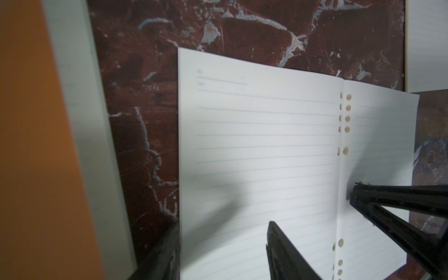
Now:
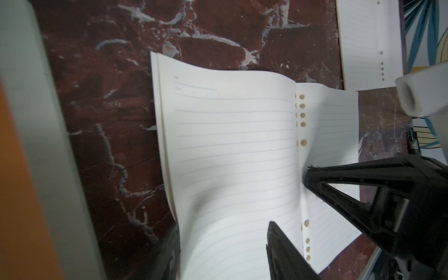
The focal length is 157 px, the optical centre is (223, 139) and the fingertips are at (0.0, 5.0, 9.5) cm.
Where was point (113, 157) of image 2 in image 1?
[149, 143]
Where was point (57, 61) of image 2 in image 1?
[102, 40]
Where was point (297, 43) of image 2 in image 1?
[352, 28]
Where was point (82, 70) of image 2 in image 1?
[124, 50]
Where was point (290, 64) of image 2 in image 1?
[341, 52]
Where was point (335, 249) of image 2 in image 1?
[376, 276]
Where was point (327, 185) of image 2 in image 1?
[380, 207]
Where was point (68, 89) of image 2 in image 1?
[111, 69]
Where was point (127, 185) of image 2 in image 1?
[160, 173]
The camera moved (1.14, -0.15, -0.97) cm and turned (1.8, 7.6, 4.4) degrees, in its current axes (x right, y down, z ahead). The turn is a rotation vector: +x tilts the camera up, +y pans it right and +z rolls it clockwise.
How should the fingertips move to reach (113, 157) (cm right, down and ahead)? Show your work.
Match in image 1: (149, 143)
Lens distortion: small
With the camera's turn undone = (149, 143) rotated by (-1.8, -7.6, -4.4) degrees = (122, 155)
Parallax in x = 122 - 113 = 9 px, too small to triangulate
Depth by eye: about 9.2 cm
Right of the camera = (x - centre x) * depth / focal length = (113 - 223) * 9.2 / 157 = -6.4 cm
Down from the camera = (y - centre y) * depth / focal length = (157 - 139) * 9.2 / 157 = 1.1 cm
From the fingertips = (right, down, depth) - fingertips = (-6.4, 1.1, 9.2) - (0.0, 5.0, 9.5) = (-6.4, -3.9, -0.3) cm
Between the fingers? no
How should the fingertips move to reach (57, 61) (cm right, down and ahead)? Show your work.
Match in image 1: (102, 40)
Lens distortion: small
With the camera's turn undone = (102, 40) rotated by (-1.8, -7.6, -4.4) degrees = (59, 46)
Parallax in y = 46 - 61 = -15 px
Pixels from centre = 46 - 139 = -93 px
Depth = (focal length * move down - pixels from centre * move ahead) / parallax = (157 * (-0.15) - (-93) * (-0.97)) / (-15) = (-23.55 - 90.21) / (-15) = -113.76 / (-15) = 7.6 cm
Right of the camera: about -8.1 cm
Down from the camera: about -3.5 cm
From the fingertips = (right, down, depth) - fingertips = (-8.1, -3.5, 7.6) - (0.0, 5.0, 9.5) = (-8.1, -8.5, -1.9) cm
Between the fingers? no
